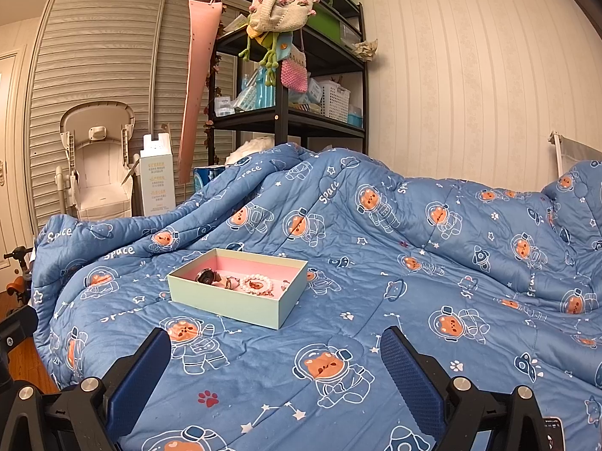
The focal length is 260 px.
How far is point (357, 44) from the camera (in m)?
1.091
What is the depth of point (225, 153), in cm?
206.0
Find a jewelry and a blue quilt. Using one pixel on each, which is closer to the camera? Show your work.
Jewelry: pixel (257, 284), depth ~ 47.6 cm
Blue quilt: pixel (290, 426), depth ~ 20.6 cm
Compare the depths: 20.6 < 47.6
Closer to the camera: blue quilt
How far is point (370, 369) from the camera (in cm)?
28.1
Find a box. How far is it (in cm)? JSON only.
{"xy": [233, 304], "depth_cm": 36.7}
